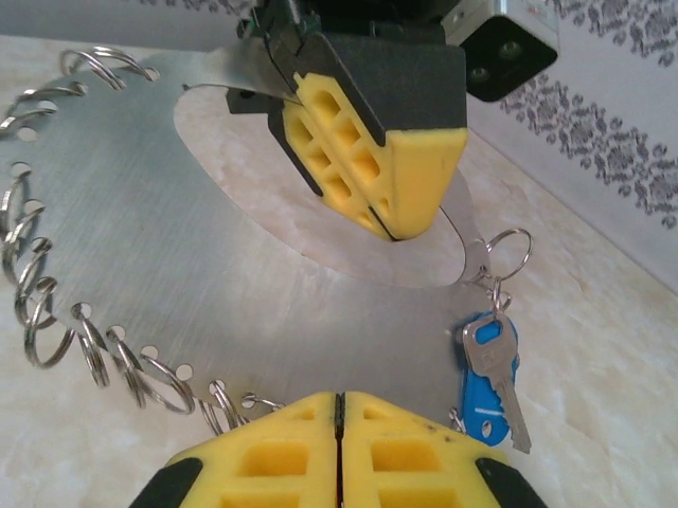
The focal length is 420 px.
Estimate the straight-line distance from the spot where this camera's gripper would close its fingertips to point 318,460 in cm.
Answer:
3.1

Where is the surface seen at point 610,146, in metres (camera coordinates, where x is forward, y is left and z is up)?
(0.509, -0.335, 0.138)

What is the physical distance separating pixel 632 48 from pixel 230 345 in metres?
0.583

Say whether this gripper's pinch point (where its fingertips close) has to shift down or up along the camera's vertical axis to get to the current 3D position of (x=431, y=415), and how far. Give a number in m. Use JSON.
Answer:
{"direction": "down", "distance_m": 0.019}

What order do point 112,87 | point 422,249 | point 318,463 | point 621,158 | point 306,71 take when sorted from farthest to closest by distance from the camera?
point 621,158 > point 422,249 > point 306,71 > point 112,87 > point 318,463

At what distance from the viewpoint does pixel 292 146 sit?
0.158 m

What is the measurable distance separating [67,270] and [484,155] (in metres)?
0.565

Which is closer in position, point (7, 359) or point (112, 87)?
point (112, 87)

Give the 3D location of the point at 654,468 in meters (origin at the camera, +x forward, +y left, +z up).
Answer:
(0.275, -0.210, -0.140)

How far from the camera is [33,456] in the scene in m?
0.189

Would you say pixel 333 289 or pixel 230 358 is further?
pixel 333 289

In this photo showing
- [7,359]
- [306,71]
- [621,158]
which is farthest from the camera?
[621,158]

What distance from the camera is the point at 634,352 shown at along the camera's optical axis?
35.4 cm

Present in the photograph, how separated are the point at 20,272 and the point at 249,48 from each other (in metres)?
0.096

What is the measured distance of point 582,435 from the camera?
279 mm

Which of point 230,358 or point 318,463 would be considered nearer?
point 318,463

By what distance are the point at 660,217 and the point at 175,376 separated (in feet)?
1.844

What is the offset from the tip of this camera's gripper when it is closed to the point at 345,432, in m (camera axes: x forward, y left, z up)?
(-0.021, -0.001, 0.005)

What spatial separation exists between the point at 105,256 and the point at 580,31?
62.1 cm

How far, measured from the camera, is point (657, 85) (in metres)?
0.462

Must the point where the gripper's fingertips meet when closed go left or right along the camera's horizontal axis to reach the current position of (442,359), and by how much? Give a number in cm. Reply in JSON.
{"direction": "right", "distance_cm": 3.7}

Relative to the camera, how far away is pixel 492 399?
0.503 ft

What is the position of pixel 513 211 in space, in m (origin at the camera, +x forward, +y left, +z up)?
(0.478, -0.200, 0.055)

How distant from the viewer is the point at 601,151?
0.519m

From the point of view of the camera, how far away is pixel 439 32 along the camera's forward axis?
147 mm

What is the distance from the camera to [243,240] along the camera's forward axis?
0.118 metres

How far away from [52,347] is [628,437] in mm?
373
